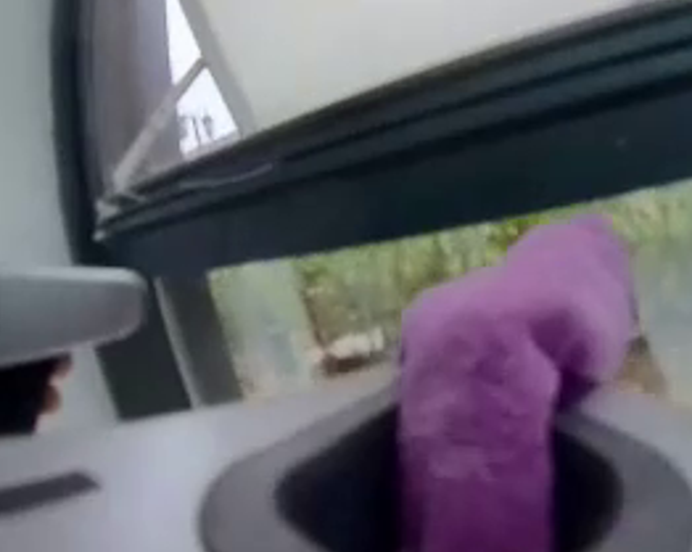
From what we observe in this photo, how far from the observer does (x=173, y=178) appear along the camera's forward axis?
1.555 feet

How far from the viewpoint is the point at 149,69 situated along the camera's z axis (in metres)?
0.653

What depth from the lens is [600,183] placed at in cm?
24.2

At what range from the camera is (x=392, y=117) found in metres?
0.296

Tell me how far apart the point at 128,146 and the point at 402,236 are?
0.522 m

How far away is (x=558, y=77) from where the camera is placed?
0.726 feet

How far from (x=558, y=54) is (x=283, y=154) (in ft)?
0.838

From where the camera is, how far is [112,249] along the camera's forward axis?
0.626 m

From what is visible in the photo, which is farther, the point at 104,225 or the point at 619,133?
the point at 104,225

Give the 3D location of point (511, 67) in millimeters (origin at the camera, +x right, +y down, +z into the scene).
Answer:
(113, -146, 237)

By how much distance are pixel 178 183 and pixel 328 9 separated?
1.294ft

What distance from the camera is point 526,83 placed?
0.765ft

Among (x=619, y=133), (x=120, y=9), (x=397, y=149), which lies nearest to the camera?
(x=619, y=133)

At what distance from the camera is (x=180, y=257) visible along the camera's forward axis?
524mm

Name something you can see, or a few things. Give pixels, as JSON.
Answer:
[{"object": "cloth", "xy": [484, 434]}]

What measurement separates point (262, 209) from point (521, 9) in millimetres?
455

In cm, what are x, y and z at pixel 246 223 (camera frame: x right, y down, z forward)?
(-10.8, -5.4, 43.8)

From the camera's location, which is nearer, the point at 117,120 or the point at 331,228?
the point at 331,228
